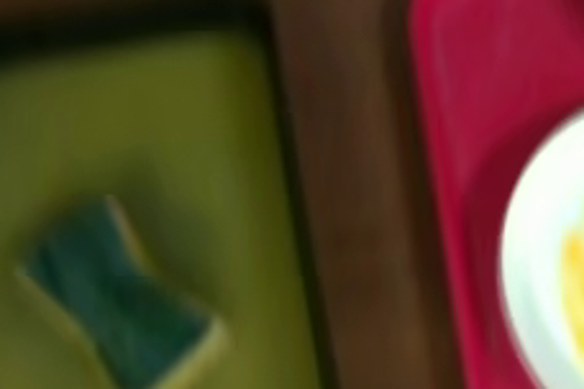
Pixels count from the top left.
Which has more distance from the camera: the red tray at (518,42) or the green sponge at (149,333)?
The red tray

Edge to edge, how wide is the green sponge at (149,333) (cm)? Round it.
5 cm

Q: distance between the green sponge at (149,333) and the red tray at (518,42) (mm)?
246 mm

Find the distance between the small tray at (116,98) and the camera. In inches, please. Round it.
18 in

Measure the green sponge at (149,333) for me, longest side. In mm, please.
95 mm

